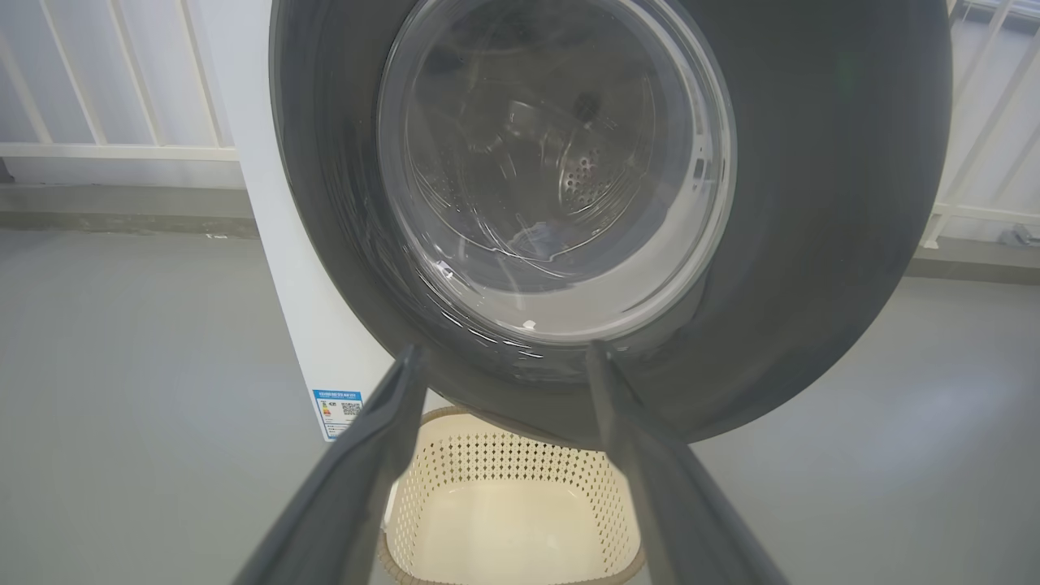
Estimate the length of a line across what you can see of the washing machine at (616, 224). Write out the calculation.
Actual span ~ 51.4 cm
Edge pixels: (257, 224), (924, 224)
Span in the image = 924 - 257 = 667 px
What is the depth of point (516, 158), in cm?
41.4
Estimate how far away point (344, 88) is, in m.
0.322
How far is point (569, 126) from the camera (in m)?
0.396
